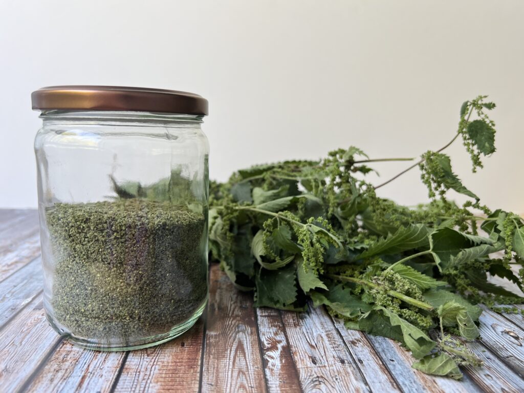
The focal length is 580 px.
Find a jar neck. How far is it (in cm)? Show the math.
Location: (118, 117)
Endpoints: (40, 116), (201, 119)
Size in the image = sqrt((201 - 40)^2 + (119 - 116)^2) = 161 px
Real size ≈ 7.9 cm
Distance from the camera = focal length * real size / size in the image = 580 * 7.9 / 161 = 28.5 cm
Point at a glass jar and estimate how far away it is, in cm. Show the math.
Location: (122, 214)
Endpoints: (117, 88), (126, 348)
Size in the image = sqrt((126 - 117)^2 + (348 - 88)^2) = 260 px
Real size ≈ 12.9 cm
Distance from the camera = focal length * real size / size in the image = 580 * 12.9 / 260 = 28.8 cm
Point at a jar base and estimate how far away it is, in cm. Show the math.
Location: (140, 341)
Endpoints: (68, 341), (195, 322)
Size in the image = sqrt((195 - 68)^2 + (341 - 322)^2) = 128 px
Real size ≈ 6.5 cm
Distance from the camera = focal length * real size / size in the image = 580 * 6.5 / 128 = 29.5 cm
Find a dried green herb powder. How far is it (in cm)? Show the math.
Location: (126, 267)
Endpoints: (55, 269), (205, 264)
Size in the image = sqrt((205 - 55)^2 + (269 - 264)^2) = 150 px
Real size ≈ 7.4 cm
Distance from the camera = focal length * real size / size in the image = 580 * 7.4 / 150 = 28.6 cm
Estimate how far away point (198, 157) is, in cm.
31.1
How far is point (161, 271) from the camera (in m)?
0.288
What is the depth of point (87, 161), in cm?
28.8
